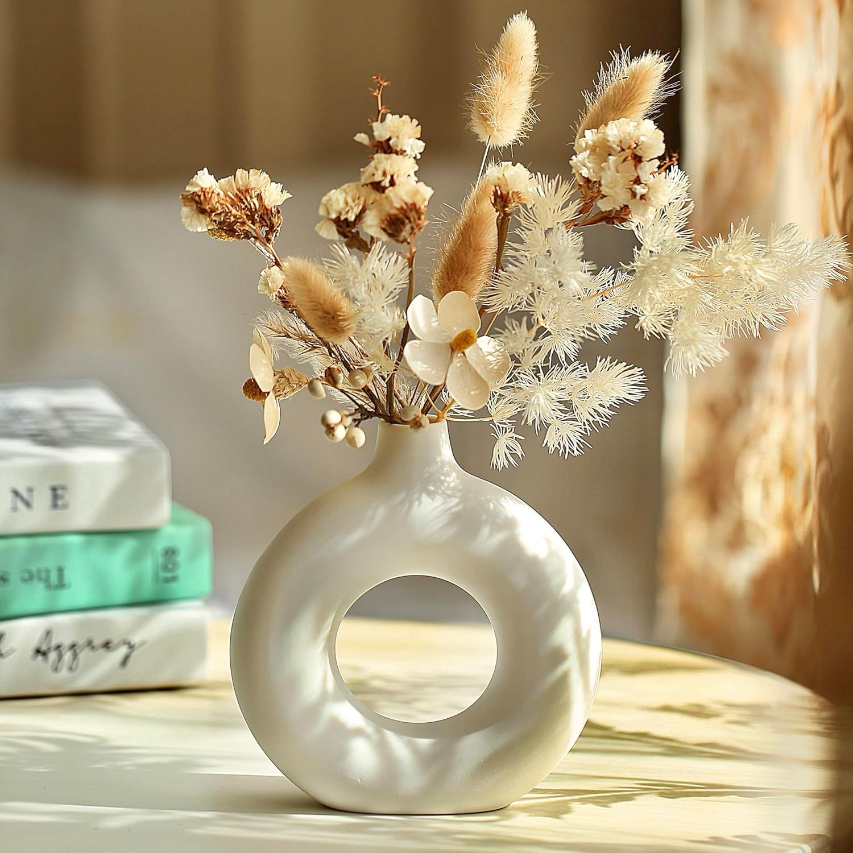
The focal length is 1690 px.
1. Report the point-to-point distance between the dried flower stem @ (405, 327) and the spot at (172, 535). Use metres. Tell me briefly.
I get 0.300 m.
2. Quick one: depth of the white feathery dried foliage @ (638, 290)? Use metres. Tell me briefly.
0.742 m, roughly.
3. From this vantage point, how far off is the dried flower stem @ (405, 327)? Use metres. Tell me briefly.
The depth is 0.779 m.
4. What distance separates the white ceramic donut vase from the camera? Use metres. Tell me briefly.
Close to 0.758 m.
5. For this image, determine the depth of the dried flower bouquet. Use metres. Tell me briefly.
Maybe 0.779 m.
